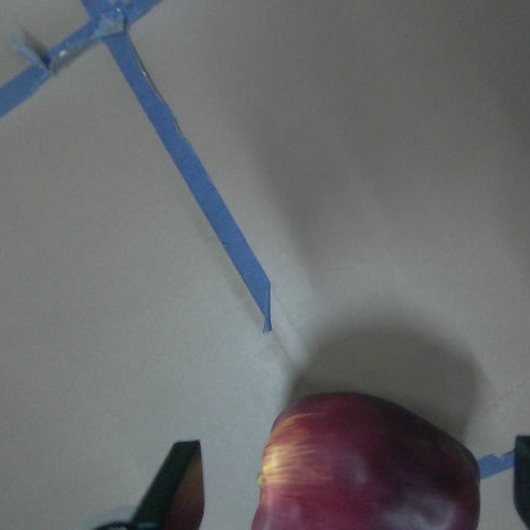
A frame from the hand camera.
- measured fingertip distance to the red apple at column 352, row 463: 13 millimeters.
